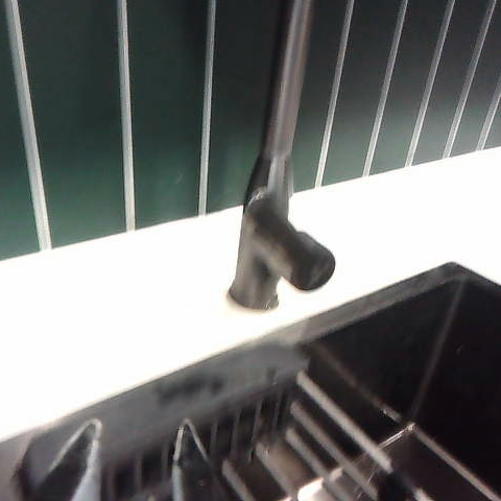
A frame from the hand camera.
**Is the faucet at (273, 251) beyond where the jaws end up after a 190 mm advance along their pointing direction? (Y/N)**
Y

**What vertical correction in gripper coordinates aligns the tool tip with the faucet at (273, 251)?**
down 95 mm

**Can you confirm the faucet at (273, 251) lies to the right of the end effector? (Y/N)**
Y

